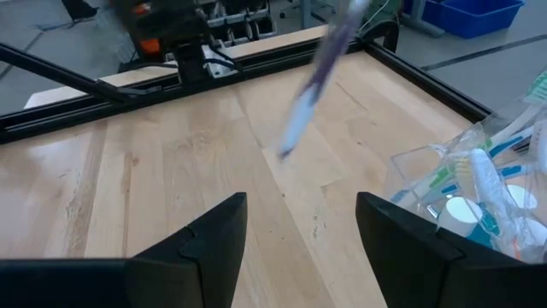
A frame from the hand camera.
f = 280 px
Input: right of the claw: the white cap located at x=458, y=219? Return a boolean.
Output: true
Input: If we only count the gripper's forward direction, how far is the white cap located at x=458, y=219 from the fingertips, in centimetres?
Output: approx. 6.7 cm
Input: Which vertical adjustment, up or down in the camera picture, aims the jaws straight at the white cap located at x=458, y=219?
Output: down
